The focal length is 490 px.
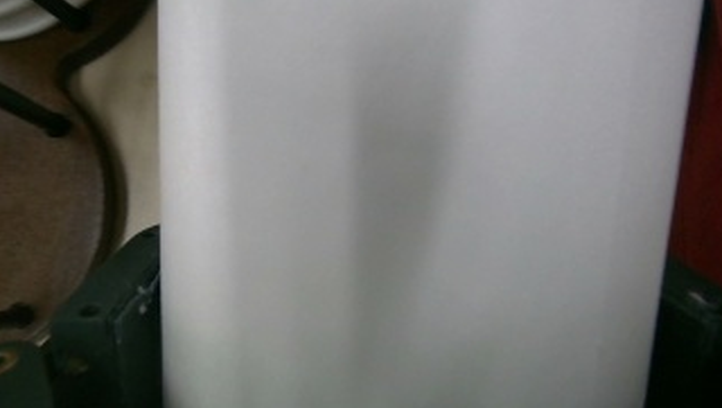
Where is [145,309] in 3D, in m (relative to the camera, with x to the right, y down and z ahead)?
(-0.031, 0.015, 0.069)

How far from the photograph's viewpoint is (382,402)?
54 mm

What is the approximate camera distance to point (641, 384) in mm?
66

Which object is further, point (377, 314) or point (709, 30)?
point (709, 30)

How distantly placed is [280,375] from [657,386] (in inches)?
2.12

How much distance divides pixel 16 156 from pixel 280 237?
0.15 metres

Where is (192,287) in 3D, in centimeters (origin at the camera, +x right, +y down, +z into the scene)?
(-2.0, 1.0, 5.8)

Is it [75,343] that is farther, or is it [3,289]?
[3,289]

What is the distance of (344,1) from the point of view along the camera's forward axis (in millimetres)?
47

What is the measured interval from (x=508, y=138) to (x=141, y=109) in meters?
0.16

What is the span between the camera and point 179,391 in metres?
0.06

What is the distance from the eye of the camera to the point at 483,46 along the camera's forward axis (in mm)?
48

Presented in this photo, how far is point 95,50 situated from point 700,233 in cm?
25.5

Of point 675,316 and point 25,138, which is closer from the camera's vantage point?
point 675,316

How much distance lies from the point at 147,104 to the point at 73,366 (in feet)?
0.44

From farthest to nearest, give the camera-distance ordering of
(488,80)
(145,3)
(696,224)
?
(696,224)
(145,3)
(488,80)

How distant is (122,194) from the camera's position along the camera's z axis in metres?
0.17

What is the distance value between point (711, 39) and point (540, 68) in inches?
9.44

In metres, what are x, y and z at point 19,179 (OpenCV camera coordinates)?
(-0.116, -0.008, 0.159)

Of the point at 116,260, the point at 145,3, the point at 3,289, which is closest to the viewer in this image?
the point at 116,260

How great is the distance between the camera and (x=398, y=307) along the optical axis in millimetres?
52

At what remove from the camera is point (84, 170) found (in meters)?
0.16

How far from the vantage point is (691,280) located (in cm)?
7.3
